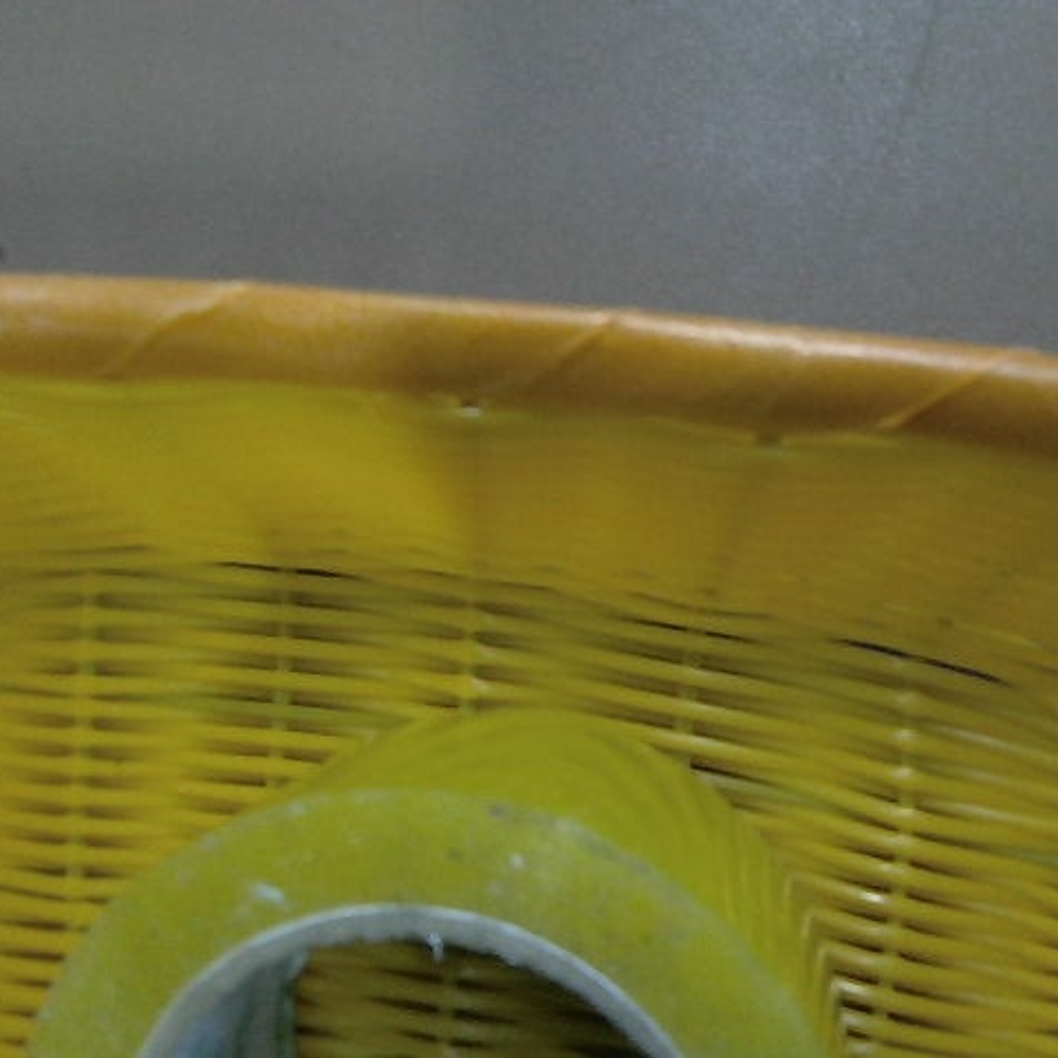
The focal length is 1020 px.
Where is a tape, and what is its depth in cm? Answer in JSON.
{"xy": [532, 838], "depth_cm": 12.3}
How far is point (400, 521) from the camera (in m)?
0.156
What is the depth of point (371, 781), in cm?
13.2
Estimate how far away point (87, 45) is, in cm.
19.3
